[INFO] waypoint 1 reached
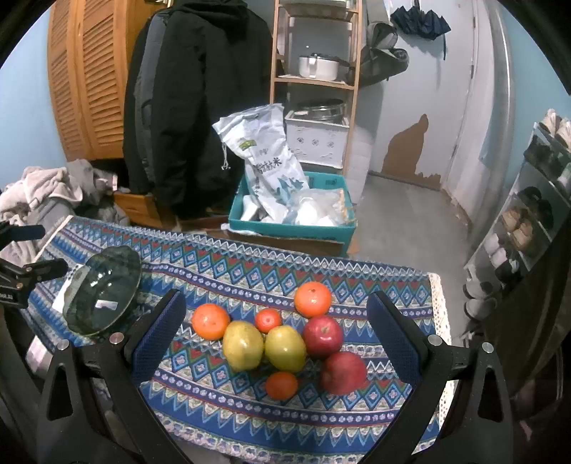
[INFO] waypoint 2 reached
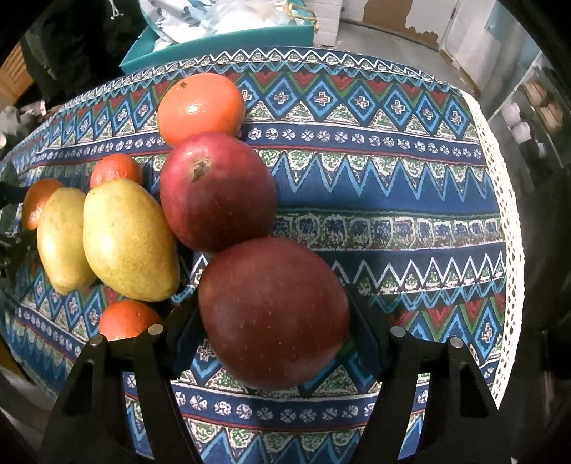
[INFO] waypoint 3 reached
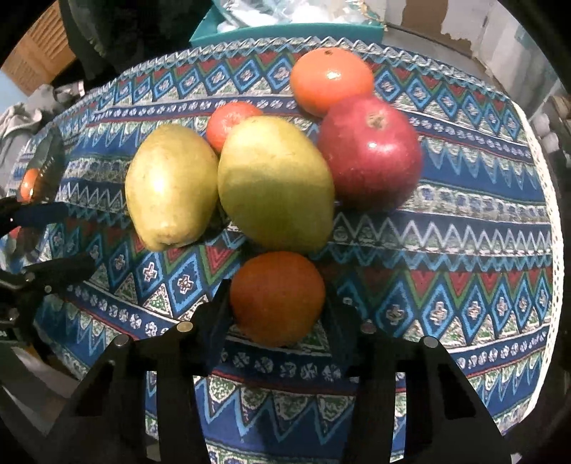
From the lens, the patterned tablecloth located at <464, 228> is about 12 centimetres away.
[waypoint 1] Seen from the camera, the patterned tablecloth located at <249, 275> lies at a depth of 44 centimetres.
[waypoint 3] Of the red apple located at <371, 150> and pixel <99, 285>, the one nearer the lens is the red apple located at <371, 150>.
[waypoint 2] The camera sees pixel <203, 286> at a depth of 9 centimetres.
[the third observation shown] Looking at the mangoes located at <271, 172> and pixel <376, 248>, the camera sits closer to the mangoes located at <271, 172>.
